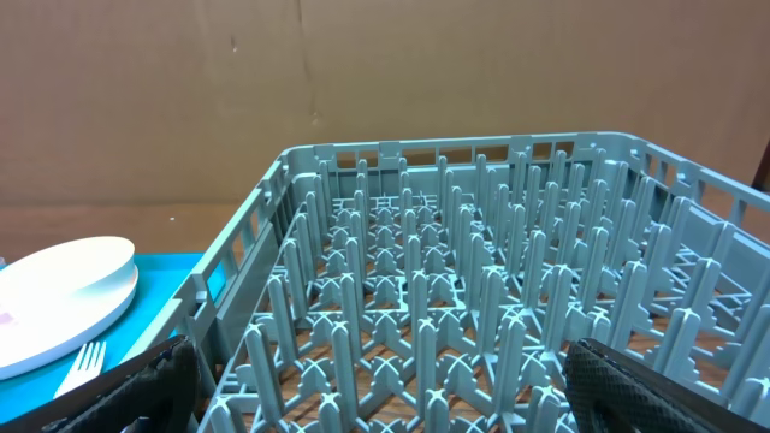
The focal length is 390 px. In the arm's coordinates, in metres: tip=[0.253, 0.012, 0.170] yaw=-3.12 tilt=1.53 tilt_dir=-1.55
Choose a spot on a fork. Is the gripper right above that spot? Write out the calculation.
Fork: at (89, 361)
Spot straight below the gripper: below the image
Error right in the image ≈ -0.256 m
Error up in the image ≈ 0.168 m
Image right, in the arm's axes = (cos(yaw), sin(yaw)) = (cos(-3.12), sin(-3.12)) = (-1.000, -0.022)
Image up, in the arm's axes = (-sin(yaw), cos(yaw)) = (0.022, -1.000)
Move = error right * image right + error up * image up = -0.256 * (-1.000, -0.022) + 0.168 * (0.022, -1.000) = (0.260, -0.162) m
Goal = tip + move = (0.253, 0.012) + (0.260, -0.162) = (0.513, -0.150) m
Length of the move = sqrt(0.260^2 + (-0.162)^2) = 0.306 m
Lined up (within 0.02 m)? 0.306 >= 0.02, so no
